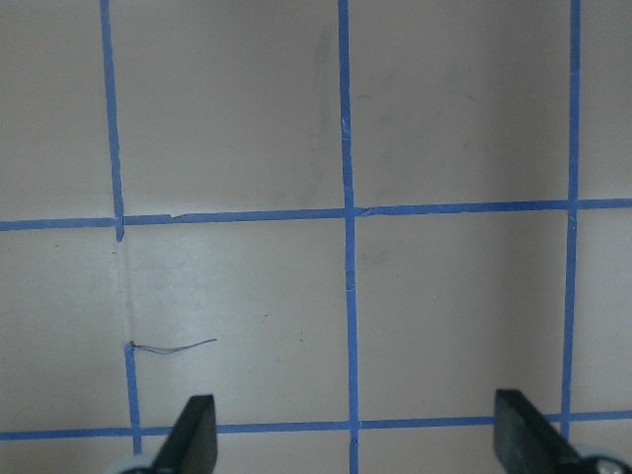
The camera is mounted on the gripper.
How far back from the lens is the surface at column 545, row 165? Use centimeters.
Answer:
The camera is 48.5 centimetres from the surface at column 545, row 165.
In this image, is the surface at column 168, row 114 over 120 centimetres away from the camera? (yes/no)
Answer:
no
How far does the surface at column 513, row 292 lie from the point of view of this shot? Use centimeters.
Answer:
50.1 centimetres from the camera.
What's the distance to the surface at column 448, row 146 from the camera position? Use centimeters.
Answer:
Around 48.3 centimetres.
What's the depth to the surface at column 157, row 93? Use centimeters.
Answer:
Around 47.6 centimetres.
